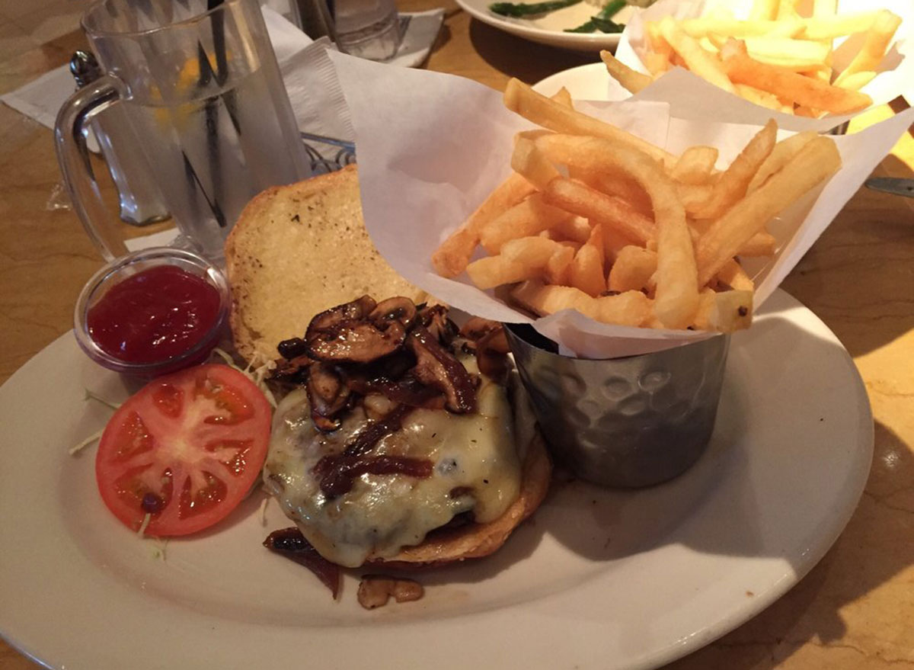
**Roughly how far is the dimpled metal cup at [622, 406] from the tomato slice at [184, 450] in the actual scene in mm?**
194 millimeters

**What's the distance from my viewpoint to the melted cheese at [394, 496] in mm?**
401 millimeters

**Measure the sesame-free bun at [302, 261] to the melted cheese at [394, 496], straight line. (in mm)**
178 millimeters

